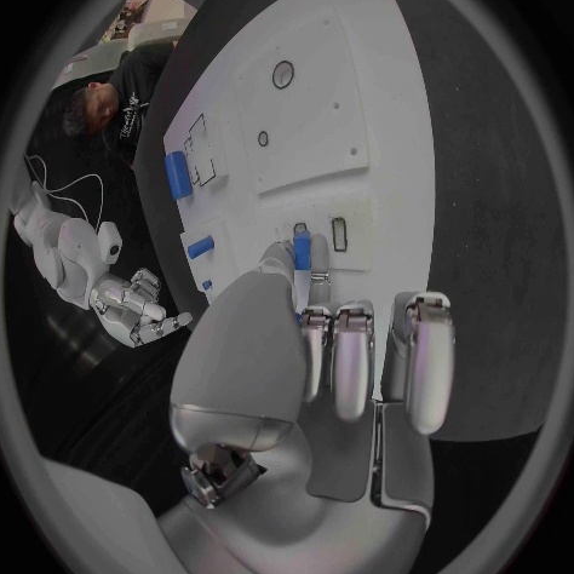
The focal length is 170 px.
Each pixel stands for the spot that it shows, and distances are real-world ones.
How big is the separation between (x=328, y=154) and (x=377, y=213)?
2.13 inches

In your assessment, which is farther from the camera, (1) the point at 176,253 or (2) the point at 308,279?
(1) the point at 176,253

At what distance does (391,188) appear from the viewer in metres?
0.10

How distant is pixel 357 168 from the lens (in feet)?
0.36

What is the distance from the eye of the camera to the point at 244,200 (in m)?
0.18

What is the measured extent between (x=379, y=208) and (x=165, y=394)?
1025 millimetres

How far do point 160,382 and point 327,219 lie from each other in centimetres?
107.8

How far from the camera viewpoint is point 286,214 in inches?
5.96

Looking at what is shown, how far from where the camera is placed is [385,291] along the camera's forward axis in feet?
0.45

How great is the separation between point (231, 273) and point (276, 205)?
108mm

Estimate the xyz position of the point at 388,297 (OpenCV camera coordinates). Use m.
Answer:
(0.095, 0.008, 0.138)

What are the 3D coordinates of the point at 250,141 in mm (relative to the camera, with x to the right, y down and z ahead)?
(-37, -116, 137)

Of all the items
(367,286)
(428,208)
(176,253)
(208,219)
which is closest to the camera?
(428,208)

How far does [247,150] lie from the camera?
0.469 feet

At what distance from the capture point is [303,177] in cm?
12.8

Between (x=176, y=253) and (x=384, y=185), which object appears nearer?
(x=384, y=185)

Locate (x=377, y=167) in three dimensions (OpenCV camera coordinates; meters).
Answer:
(0.069, -0.074, 0.103)

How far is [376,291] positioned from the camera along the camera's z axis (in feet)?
0.47

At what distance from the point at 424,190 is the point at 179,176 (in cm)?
29.7

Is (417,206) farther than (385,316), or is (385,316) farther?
(385,316)

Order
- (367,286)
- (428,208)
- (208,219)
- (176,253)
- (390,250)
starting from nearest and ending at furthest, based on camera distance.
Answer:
(428,208) → (390,250) → (367,286) → (208,219) → (176,253)

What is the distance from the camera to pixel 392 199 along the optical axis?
10.6 centimetres

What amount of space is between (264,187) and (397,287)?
0.485 ft
